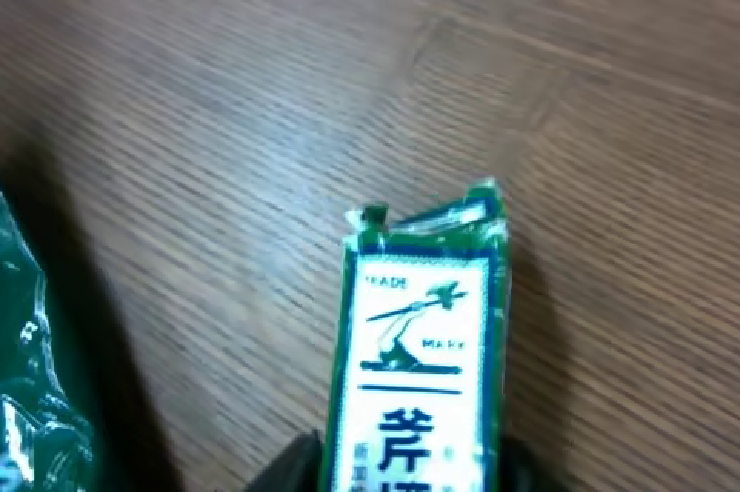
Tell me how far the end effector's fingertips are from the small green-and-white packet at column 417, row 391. Estimated at 0.024 m.
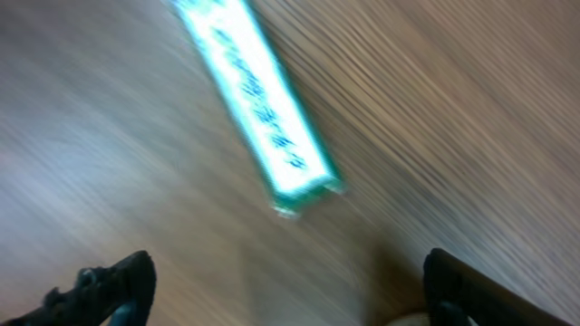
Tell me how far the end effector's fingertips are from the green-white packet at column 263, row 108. Estimated at 0.064 m.
